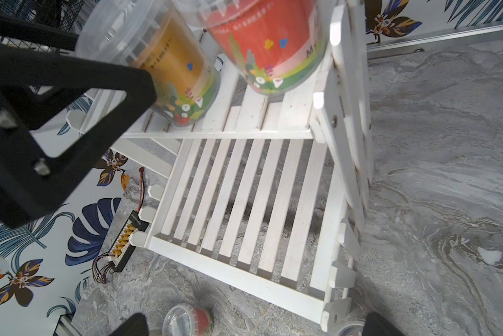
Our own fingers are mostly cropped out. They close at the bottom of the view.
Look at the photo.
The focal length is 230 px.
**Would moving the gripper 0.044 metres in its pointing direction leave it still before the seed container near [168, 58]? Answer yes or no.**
Yes.

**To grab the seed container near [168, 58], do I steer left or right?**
Confirmed: left.

